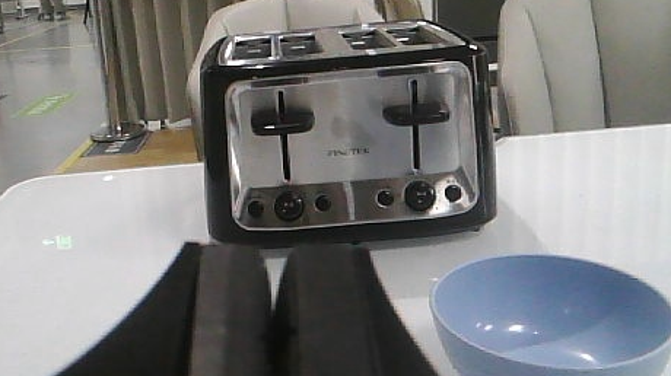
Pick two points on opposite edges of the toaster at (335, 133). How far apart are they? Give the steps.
True size ≈ 25.4 cm
Edge pixels: (205, 143), (490, 123)
Apparent size = √((490 - 205)² + (143 - 123)²) = 286 px
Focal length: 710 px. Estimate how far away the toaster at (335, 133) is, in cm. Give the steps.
Distance from the camera = focal length × true size / apparent size = 710 × 25.4 / 286 = 63.1 cm
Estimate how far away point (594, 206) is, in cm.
70.5
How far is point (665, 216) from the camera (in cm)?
66.7
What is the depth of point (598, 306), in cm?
46.1
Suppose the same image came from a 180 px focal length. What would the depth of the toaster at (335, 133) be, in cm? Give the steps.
Distance from the camera = focal length × true size / apparent size = 180 × 25.4 / 286 = 16.0 cm
